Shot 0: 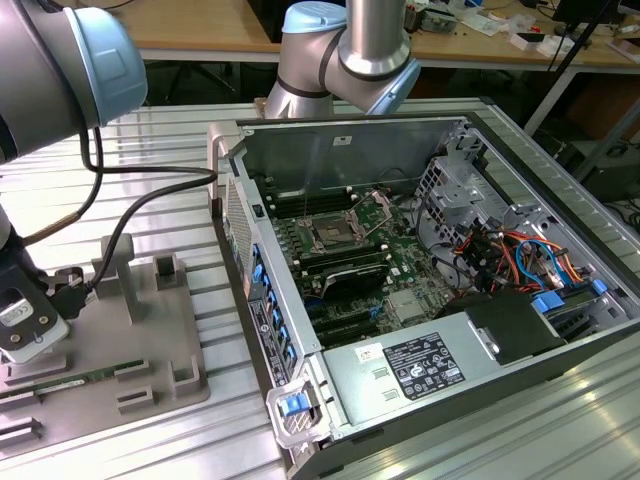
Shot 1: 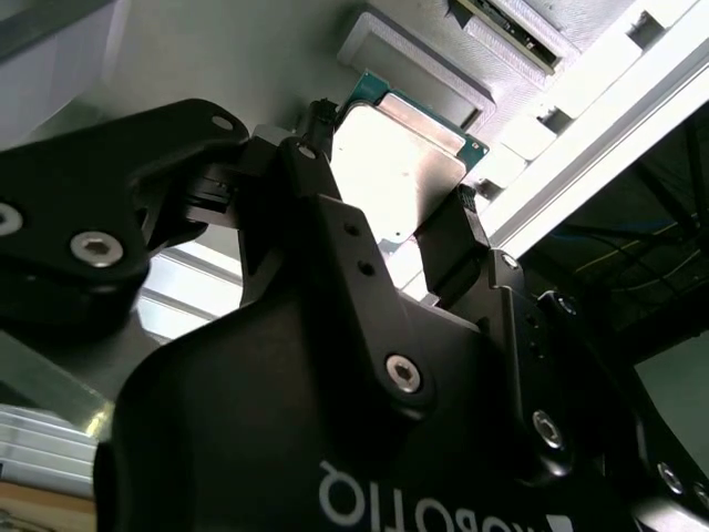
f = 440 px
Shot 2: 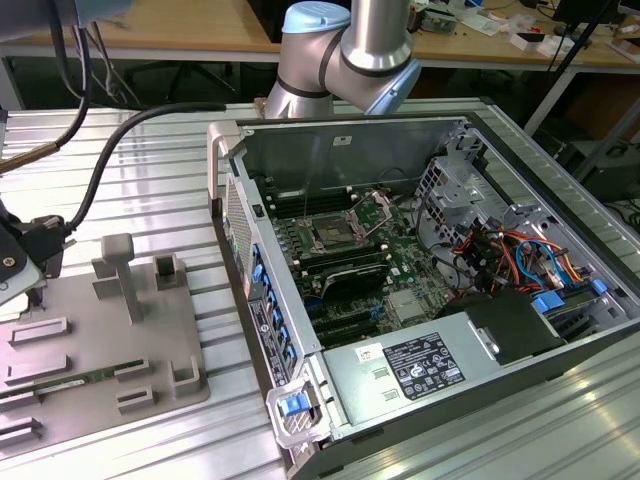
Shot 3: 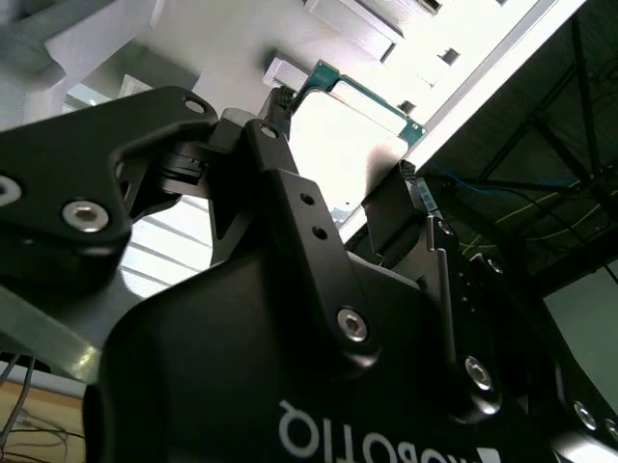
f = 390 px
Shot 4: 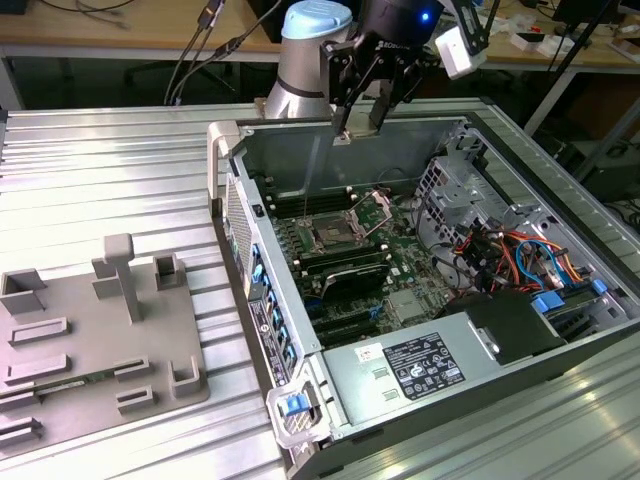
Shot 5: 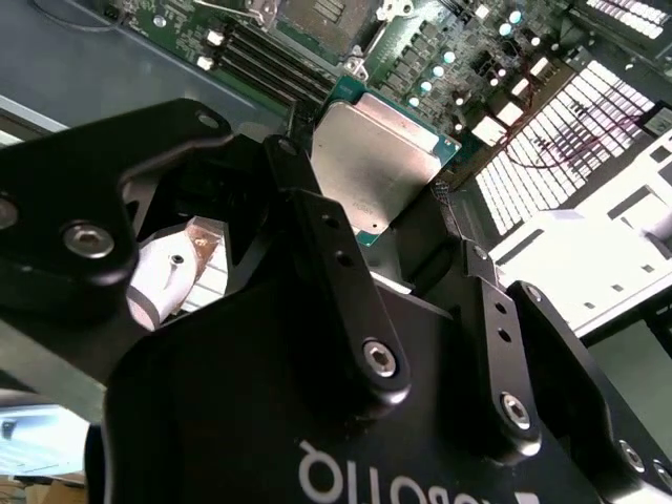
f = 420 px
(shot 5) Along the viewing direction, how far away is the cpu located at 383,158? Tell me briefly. About 14.8 centimetres.
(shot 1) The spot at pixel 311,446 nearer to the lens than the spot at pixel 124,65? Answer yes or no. Yes
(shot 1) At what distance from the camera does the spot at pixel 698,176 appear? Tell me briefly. Maybe 85.7 centimetres.
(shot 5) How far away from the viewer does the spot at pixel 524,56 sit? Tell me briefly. Looks like 31.1 centimetres.
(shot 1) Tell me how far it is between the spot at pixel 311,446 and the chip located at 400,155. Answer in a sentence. The distance is about 10.9 centimetres.
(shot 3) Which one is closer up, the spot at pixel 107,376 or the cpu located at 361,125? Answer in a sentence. The spot at pixel 107,376 is the nearer one.
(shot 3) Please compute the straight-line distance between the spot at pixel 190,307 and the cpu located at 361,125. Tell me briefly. Roughly 10.5 centimetres.
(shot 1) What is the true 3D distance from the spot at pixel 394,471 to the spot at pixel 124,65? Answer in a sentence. It's about 16.9 centimetres.
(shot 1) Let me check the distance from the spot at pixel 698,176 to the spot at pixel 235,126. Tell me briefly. Just about 104.3 centimetres.
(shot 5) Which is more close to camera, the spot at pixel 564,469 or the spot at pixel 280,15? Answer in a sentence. The spot at pixel 564,469 is closer to the camera.
